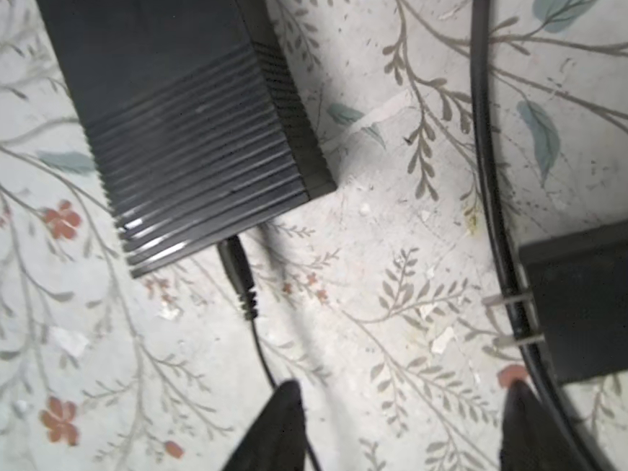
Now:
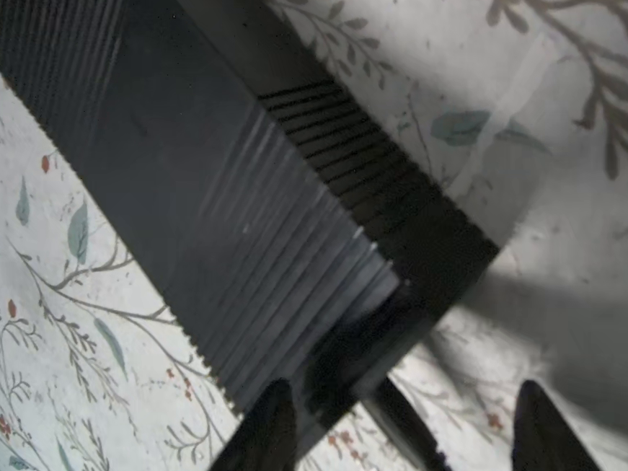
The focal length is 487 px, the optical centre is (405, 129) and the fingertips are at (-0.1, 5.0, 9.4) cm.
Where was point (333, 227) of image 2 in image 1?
[269, 133]
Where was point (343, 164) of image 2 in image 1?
[285, 102]
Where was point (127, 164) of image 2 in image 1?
[110, 27]
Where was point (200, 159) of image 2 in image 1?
[183, 53]
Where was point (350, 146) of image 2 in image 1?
[284, 94]
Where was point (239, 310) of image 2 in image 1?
[172, 157]
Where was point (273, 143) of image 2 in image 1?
[249, 70]
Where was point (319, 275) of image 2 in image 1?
[244, 156]
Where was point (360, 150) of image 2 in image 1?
[287, 99]
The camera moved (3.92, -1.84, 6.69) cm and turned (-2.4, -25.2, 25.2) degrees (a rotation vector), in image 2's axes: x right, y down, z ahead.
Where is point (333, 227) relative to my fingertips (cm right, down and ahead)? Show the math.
Match in image 1: (269, 133)
Lens distortion: small
With the camera's turn undone = (269, 133) rotated by (2.4, 25.2, -25.2) degrees = (490, 123)
Disparity in x = 490 − 333 = 157 px
Pixels from centre = 490 − 405 = 85 px
Depth = (focal length × move right − pixels from centre × move ahead) ÷ disparity = (487 × 3.92 − 85 × 6.69) ÷ 157 = (1909.04 − 568.65) ÷ 157 = 1340.39 ÷ 157 = 8.5 cm
Right of the camera = (x − centre x) × depth ÷ focal length = (333 − 405) × 8.5 ÷ 487 = -1.3 cm
Down from the camera = (y − centre y) × depth ÷ focal length = (227 − 129) × 8.5 ÷ 487 = 1.7 cm
Offset = (right, down, depth) − fingertips = (-1.3, 1.7, 8.5) − (-0.1, 5.0, 9.4) = (-1.2, -3.3, -0.9) cm
Between the fingers? no
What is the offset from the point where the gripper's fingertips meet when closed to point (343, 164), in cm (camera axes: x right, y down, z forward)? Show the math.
Match in image 1: (285, 102)
Lens distortion: small
With the camera's turn undone = (285, 102) rotated by (2.4, 25.2, -25.2) degrees = (491, 89)
Disparity in x = 491 − 343 = 148 px
Pixels from centre = 491 − 405 = 86 px
Depth = (focal length × move right − pixels from centre × move ahead) ÷ disparity = (487 × 3.92 − 86 × 6.69) ÷ 148 = (1909.04 − 575.34) ÷ 148 = 1333.7 ÷ 148 = 9.0 cm
Right of the camera = (x − centre x) × depth ÷ focal length = (343 − 405) × 9.0 ÷ 487 = -1.1 cm
Down from the camera = (y − centre y) × depth ÷ focal length = (164 − 129) × 9.0 ÷ 487 = 0.6 cm
Offset = (right, down, depth) − fingertips = (-1.1, 0.6, 9.0) − (-0.1, 5.0, 9.4) = (-1.0, -4.4, -0.4) cm
Between the fingers? no
